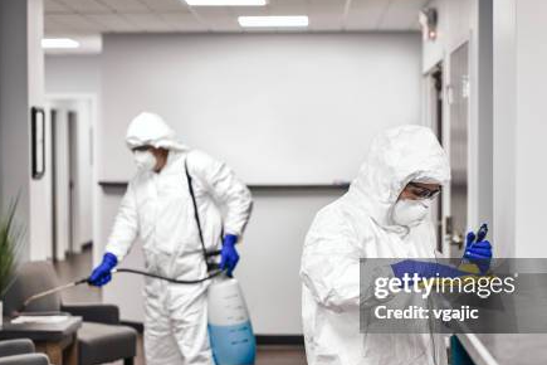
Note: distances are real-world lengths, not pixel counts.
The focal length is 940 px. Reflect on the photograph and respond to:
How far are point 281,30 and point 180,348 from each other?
3410mm

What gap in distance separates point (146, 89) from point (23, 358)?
148 inches

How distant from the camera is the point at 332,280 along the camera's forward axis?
2310 millimetres

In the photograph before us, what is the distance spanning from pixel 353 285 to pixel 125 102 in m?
5.11

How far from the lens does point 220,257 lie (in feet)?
14.0

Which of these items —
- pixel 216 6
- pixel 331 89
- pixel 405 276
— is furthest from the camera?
pixel 331 89

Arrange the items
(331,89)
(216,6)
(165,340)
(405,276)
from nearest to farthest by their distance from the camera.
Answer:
1. (405,276)
2. (165,340)
3. (216,6)
4. (331,89)

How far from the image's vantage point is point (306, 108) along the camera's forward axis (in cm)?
706

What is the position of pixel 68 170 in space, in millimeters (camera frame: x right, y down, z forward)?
(-2570, -149, 11894)

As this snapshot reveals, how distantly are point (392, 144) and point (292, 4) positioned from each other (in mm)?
3500

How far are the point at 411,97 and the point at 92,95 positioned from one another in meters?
4.38

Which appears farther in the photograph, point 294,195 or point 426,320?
point 294,195

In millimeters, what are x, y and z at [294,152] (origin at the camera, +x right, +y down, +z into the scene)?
(160, -221, 7074)

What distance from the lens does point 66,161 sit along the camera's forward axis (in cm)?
1174

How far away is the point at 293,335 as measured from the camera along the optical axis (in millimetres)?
6871

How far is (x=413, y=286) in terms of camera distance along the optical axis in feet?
7.74

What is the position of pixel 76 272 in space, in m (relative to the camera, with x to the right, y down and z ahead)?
(-2.13, 0.97, 10.20)

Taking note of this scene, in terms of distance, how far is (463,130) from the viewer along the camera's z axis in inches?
184

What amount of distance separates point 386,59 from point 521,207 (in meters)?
4.58

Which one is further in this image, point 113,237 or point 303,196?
point 303,196

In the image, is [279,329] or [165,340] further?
[279,329]

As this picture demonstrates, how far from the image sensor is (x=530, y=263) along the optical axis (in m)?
2.57

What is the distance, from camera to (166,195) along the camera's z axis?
4259mm
